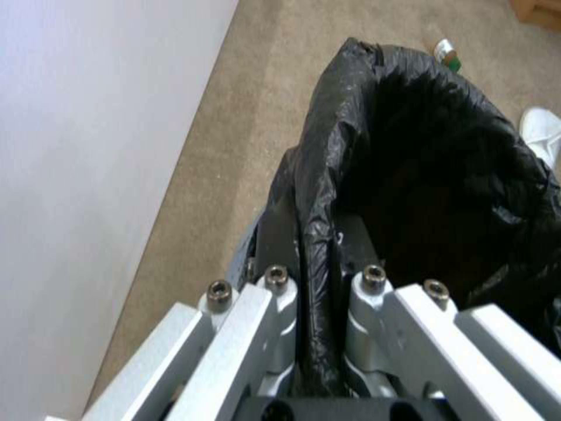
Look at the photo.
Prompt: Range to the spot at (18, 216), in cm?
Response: around 25.9 cm

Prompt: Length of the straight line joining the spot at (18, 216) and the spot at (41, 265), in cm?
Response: around 5.1 cm

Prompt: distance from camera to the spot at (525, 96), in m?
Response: around 0.939 m

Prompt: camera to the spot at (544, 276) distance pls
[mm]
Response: around 192 mm

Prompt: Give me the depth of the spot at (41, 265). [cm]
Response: around 29.2 cm

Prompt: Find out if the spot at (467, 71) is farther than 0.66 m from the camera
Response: yes

